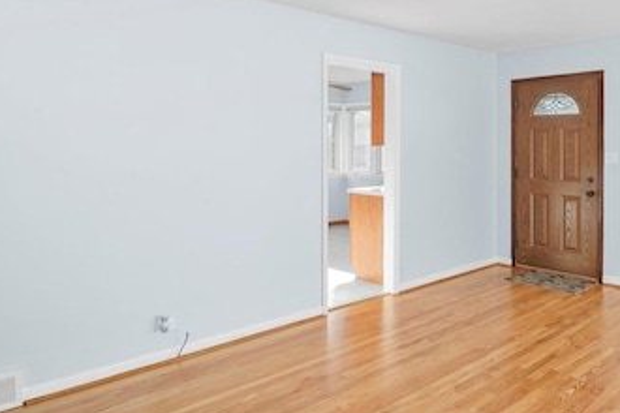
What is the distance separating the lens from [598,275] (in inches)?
199

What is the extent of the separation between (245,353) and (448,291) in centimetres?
211

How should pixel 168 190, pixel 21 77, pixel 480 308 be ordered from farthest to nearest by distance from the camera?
pixel 480 308 > pixel 168 190 > pixel 21 77

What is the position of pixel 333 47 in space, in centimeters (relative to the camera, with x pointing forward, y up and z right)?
(436, 133, 21)

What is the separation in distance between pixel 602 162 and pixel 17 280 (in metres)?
4.77

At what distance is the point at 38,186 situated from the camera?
10.6 feet

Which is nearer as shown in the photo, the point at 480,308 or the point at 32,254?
the point at 32,254

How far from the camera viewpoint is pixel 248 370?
3.53 metres

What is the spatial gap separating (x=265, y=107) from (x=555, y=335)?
2.68 meters

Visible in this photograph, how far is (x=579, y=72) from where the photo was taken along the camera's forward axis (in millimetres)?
4937

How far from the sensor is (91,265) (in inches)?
135

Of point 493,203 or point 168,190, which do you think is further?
point 493,203

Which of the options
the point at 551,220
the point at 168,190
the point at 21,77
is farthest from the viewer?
the point at 551,220

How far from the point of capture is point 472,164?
5.62 meters

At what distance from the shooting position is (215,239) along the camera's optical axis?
3884 millimetres

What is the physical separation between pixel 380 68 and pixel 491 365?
2.68 metres

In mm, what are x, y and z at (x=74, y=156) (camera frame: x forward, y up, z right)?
(3307, 307, -1314)

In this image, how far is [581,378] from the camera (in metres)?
3.08

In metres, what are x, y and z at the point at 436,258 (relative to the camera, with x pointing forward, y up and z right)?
(5.39, -0.51, 1.31)

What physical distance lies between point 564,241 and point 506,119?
4.82ft

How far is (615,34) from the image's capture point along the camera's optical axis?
179 inches

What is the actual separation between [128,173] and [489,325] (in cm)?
276

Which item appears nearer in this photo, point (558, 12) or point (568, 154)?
point (558, 12)
